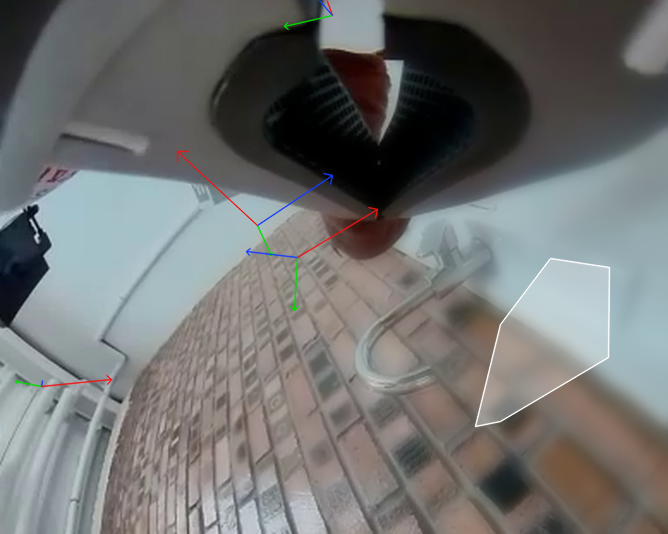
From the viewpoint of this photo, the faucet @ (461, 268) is 35 centimeters away.
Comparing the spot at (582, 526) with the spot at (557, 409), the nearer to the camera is the spot at (582, 526).
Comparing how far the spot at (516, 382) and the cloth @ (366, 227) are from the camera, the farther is the spot at (516, 382).
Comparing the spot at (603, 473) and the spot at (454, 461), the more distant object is the spot at (454, 461).
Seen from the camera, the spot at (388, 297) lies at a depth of 52 centimeters.
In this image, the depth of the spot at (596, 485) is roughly 11 centimeters.
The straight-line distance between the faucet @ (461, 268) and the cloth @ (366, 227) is 23 centimeters.
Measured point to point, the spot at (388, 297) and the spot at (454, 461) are 34 centimeters apart.
